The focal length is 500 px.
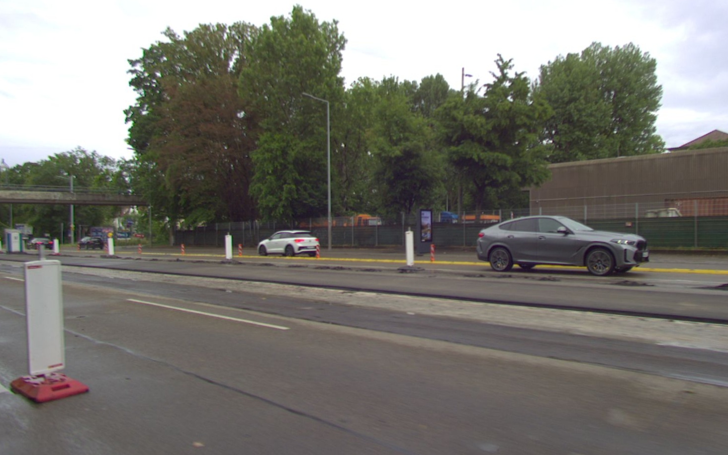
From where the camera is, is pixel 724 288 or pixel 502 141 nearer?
pixel 724 288

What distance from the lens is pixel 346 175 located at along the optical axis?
146 ft

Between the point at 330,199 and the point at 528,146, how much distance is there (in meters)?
13.7

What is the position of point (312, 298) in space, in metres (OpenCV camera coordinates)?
(-1.16, 1.56, 11.25)

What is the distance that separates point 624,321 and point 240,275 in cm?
1270

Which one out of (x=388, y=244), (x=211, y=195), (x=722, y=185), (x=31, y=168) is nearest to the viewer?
(x=388, y=244)

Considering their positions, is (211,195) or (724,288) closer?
(724,288)

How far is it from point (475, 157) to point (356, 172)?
22.3 m

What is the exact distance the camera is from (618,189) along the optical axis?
141 ft

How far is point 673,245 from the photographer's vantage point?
22.6 meters

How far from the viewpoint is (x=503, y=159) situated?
2627 cm

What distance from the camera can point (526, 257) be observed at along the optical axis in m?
14.3

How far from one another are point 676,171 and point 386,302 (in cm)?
3930

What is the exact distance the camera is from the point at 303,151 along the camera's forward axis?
4133 centimetres

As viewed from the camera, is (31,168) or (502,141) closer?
(502,141)

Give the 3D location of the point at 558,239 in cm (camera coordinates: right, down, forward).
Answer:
(548, 34, 1371)

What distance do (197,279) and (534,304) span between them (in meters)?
11.9

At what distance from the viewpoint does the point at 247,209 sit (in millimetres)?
54535

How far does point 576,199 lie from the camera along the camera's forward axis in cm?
4559

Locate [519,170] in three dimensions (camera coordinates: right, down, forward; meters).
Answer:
(9.15, -3.26, 28.71)

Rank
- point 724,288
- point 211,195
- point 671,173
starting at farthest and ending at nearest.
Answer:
point 211,195 > point 671,173 > point 724,288

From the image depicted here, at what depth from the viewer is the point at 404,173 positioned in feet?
107

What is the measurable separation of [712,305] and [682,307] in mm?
545
